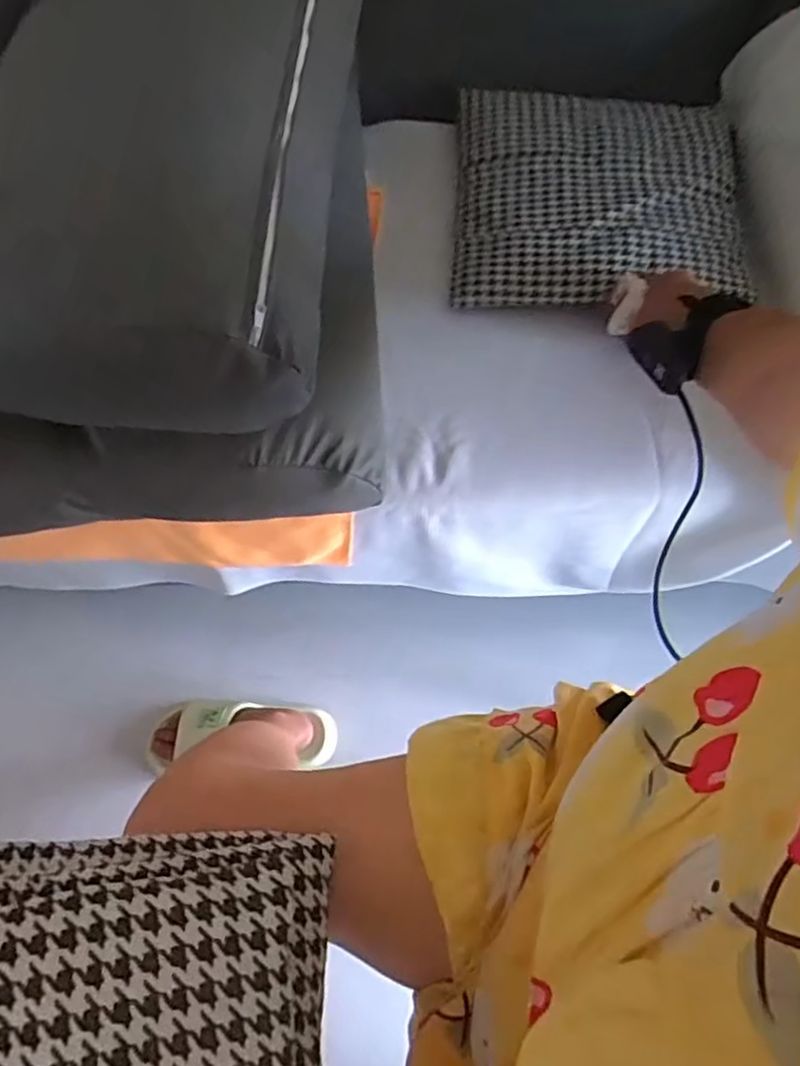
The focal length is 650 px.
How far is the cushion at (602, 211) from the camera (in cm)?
81.9
